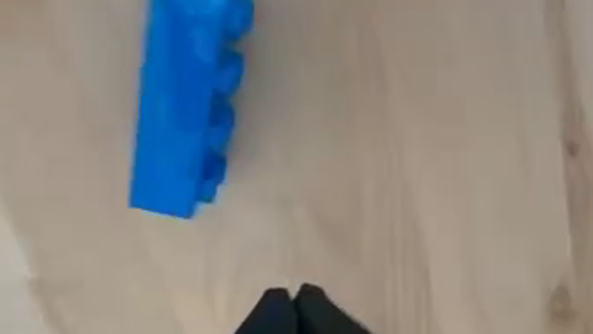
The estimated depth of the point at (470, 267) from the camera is 8.2 in.
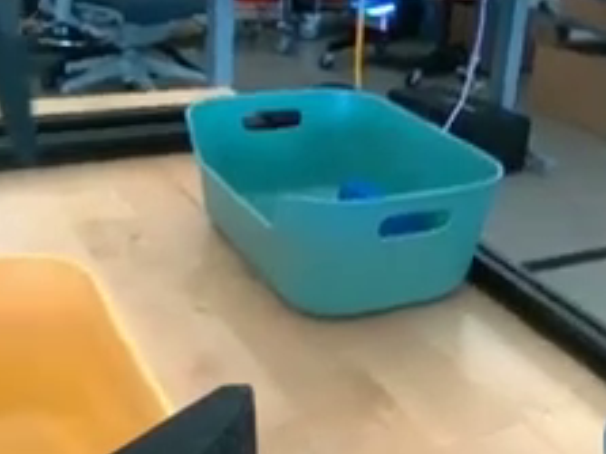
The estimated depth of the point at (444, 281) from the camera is 19.6 in.
